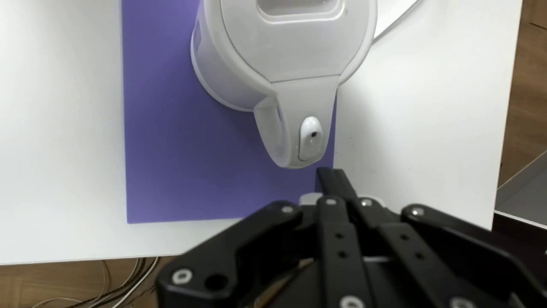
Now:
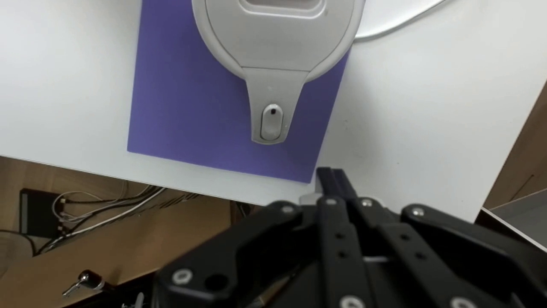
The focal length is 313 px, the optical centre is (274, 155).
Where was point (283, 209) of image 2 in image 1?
on the gripper
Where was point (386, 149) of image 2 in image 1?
[395, 157]
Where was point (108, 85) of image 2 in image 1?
[96, 154]
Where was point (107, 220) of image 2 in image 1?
out of view
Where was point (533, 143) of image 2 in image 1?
hidden
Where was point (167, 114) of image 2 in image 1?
[167, 171]
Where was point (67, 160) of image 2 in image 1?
[56, 251]
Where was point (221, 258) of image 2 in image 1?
on the gripper
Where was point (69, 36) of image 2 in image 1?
[44, 109]
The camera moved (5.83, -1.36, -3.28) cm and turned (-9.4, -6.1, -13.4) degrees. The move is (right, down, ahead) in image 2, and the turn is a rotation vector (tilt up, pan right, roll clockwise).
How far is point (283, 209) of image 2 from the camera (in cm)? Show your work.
Same point in image 1: it moves with the camera, so can't triangulate
Depth by eye ≈ 11.9 cm
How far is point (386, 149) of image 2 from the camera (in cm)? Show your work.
Same point in image 1: (395, 157)
Lens distortion: small
Corrected for the turn = (395, 157) rotated by (9.4, 6.1, 13.4) degrees = (438, 138)
Disparity in x = 438 − 386 = 52 px
Pixels from centre = 438 − 274 = 164 px
Depth = (focal length × move right − pixels from centre × move ahead) / disparity = (313 × 5.83 − 164 × (-3.28)) / 52 = (1824.79 − (-537.92)) / 52 = 2362.71 / 52 = 45.4 cm
